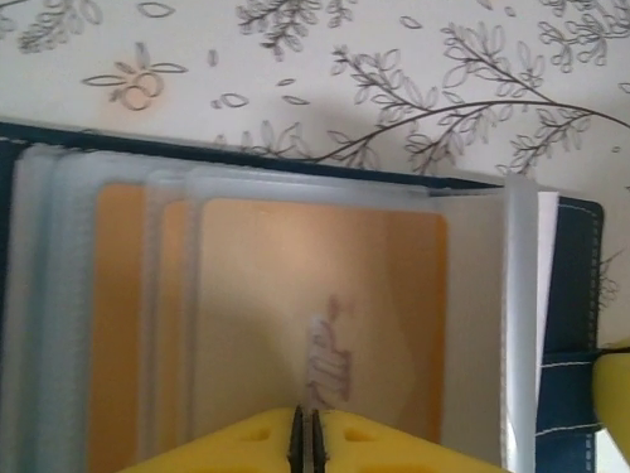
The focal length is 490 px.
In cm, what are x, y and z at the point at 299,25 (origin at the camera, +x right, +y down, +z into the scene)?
(-0.4, -4.8, 11.2)

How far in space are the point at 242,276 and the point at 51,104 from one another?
50 millimetres

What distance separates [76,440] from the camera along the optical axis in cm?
8.9

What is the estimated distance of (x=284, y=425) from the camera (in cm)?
8.1

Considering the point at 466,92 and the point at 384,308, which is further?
the point at 466,92

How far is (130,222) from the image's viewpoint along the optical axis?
3.66 inches

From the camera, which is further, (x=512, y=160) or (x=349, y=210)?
(x=512, y=160)

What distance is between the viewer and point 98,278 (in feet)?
0.30

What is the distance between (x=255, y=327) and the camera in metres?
0.10

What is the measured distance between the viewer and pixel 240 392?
0.319 feet

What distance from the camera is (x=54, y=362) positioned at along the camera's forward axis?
0.291 ft

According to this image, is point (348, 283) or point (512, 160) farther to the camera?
point (512, 160)

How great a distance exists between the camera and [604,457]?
0.477 feet

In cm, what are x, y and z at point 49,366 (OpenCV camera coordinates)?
(-4.9, 2.4, 8.9)

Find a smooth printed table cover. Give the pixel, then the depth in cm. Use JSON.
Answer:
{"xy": [397, 24], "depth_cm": 12.2}

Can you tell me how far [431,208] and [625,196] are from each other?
0.269 feet

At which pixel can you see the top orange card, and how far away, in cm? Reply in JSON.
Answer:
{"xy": [320, 289], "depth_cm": 10.3}

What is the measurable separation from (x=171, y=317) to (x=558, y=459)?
0.12m

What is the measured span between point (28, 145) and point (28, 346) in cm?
3.7
